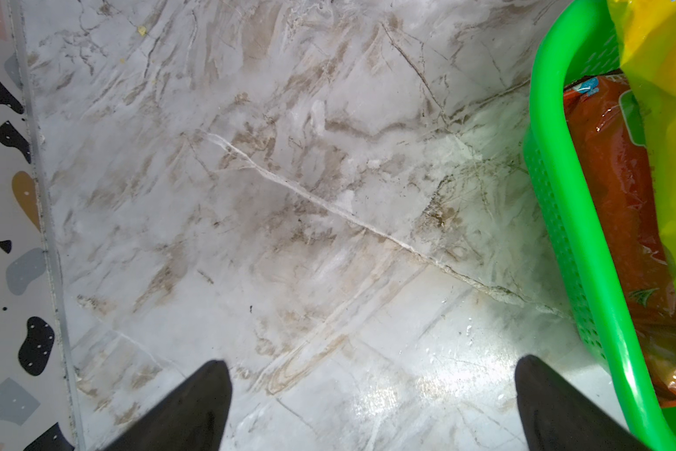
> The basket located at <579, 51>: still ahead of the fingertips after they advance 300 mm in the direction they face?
Nope.
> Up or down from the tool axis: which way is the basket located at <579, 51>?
Up.
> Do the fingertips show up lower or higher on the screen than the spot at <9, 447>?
Higher.
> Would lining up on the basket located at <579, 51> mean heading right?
Yep.
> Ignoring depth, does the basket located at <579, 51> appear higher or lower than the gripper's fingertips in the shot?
Higher.
